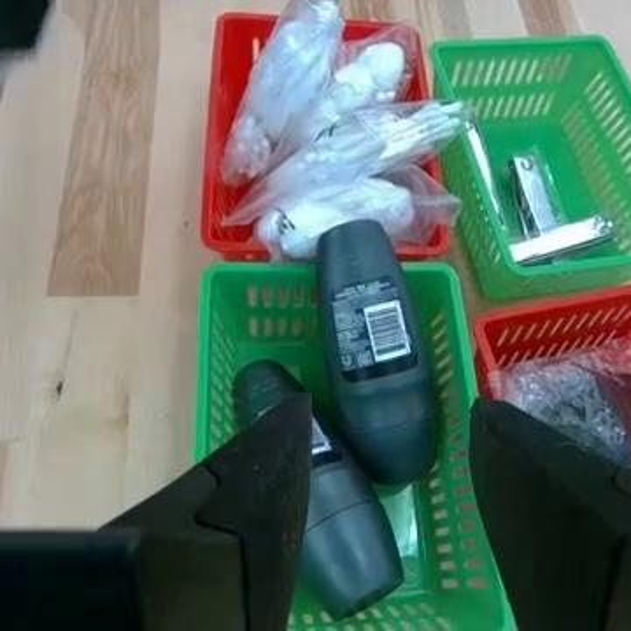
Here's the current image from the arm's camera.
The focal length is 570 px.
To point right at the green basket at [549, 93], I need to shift thirteen centimetres to the right and six centimetres up.
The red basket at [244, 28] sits twenty-eight centimetres from the gripper's fingertips.
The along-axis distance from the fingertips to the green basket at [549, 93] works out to twenty-nine centimetres.
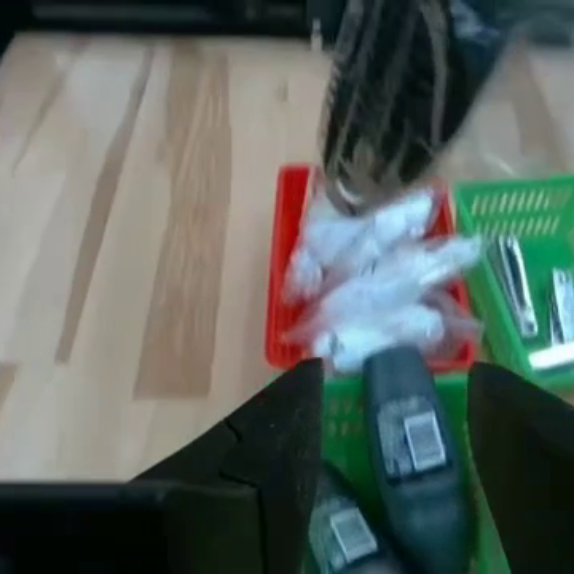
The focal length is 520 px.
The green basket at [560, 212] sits thirty-three centimetres from the gripper's fingertips.
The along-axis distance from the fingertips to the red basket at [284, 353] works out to fifteen centimetres.
